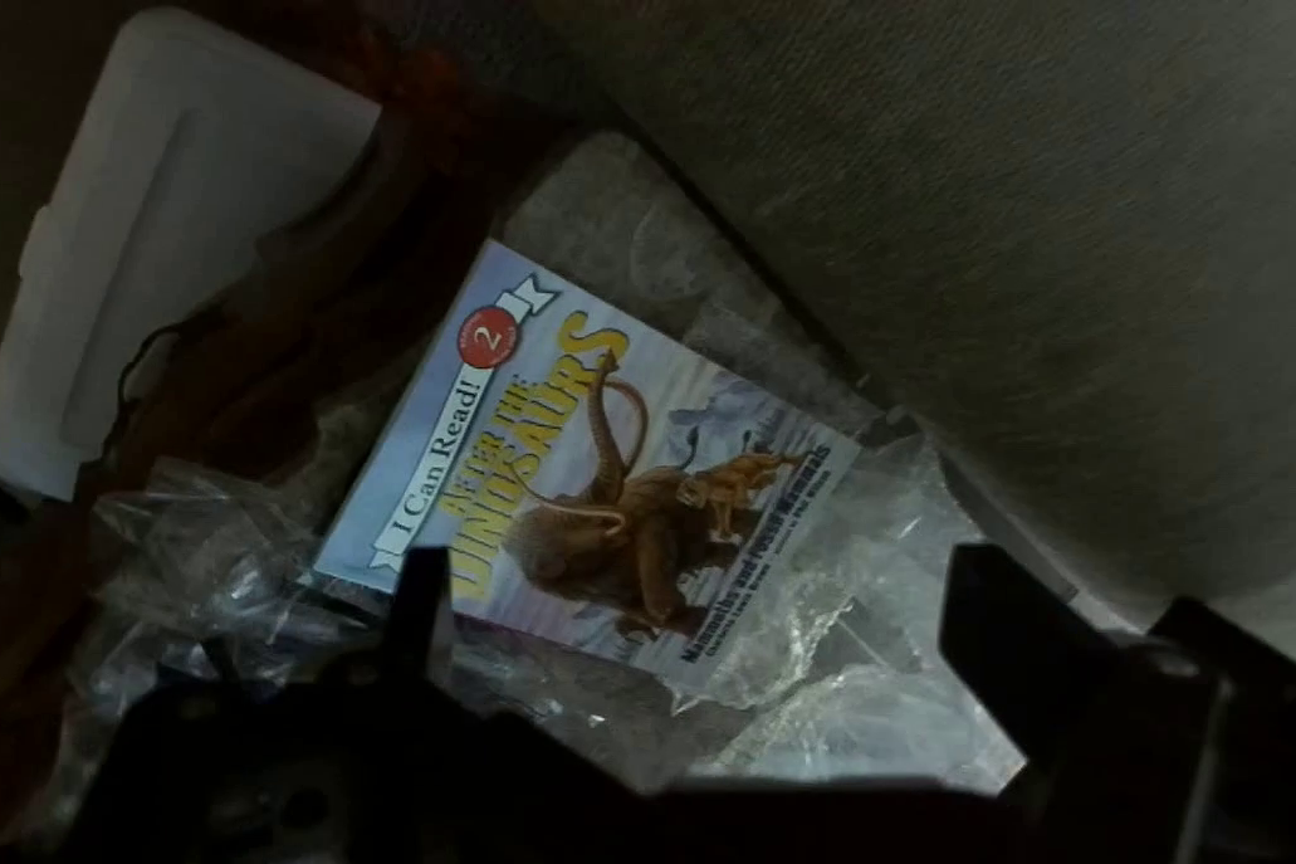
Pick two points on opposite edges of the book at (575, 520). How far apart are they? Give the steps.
True size ≈ 15.3 cm
Edges: (516, 629), (674, 341)
Size in pixels = √((674 − 516)² + (629 − 341)²) = 328 px
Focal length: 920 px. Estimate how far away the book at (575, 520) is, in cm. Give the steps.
Depth = focal length × true size / size in pixels = 920 × 15.3 / 328 = 42.9 cm
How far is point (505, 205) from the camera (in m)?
0.373
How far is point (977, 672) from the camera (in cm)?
14.9
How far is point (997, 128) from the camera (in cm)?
27.6
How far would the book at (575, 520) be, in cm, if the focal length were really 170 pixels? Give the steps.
Depth = focal length × true size / size in pixels = 170 × 15.3 / 328 = 7.9 cm
